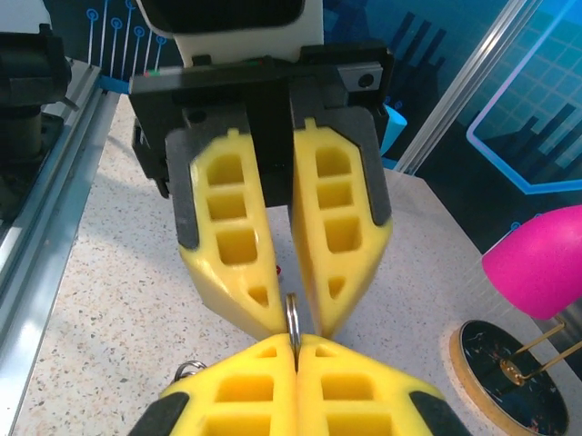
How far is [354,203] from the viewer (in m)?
0.11

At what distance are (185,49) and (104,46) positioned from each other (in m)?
0.64

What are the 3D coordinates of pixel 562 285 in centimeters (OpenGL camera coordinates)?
(23.6, -5.6, -30.8)

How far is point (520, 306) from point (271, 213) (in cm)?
33.1

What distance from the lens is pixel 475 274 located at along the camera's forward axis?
64.7 centimetres

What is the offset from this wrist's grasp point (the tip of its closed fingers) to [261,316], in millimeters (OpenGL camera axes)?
(-10, 10, -1)

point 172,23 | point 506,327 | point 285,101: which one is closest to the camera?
point 172,23

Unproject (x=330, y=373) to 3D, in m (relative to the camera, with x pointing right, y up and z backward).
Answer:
(0.008, -0.031, -0.071)

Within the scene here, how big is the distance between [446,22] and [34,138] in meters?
0.76

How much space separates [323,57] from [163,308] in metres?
0.29

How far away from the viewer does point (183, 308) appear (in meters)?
0.35

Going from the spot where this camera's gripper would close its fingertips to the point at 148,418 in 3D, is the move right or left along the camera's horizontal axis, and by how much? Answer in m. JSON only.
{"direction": "left", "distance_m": 0.025}

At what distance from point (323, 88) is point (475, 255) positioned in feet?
2.26

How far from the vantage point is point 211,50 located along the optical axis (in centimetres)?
12.3

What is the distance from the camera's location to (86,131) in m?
0.51

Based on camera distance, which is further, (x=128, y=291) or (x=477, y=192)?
(x=477, y=192)

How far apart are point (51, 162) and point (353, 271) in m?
0.45

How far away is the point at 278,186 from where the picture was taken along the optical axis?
15.6cm

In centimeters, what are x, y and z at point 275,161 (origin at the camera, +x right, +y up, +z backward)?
(-0.7, 2.5, -14.7)

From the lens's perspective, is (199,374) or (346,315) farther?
(346,315)

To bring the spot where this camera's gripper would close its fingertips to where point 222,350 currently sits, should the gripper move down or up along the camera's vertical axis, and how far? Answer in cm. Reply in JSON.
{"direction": "down", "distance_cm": 8.7}

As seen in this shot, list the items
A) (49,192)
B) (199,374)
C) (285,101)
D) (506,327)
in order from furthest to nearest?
1. (506,327)
2. (49,192)
3. (285,101)
4. (199,374)

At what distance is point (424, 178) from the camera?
2.970ft

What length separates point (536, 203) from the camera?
0.64 metres

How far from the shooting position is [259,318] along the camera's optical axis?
9.4cm

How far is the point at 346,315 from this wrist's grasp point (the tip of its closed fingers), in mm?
19
